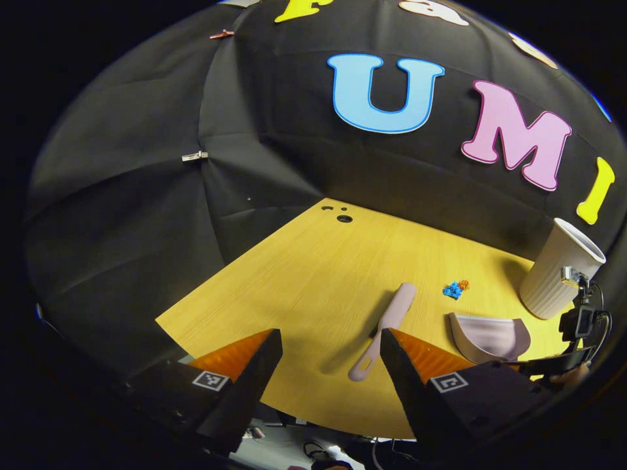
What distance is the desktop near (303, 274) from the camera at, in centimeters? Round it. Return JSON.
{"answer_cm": 46}
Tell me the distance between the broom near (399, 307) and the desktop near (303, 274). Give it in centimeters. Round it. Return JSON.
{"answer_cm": 22}
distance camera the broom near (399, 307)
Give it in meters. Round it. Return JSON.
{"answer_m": 0.33}
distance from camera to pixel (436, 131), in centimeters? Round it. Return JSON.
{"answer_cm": 44}
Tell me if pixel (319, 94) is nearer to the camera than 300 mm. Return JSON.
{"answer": false}
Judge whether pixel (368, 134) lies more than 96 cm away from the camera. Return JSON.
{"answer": false}
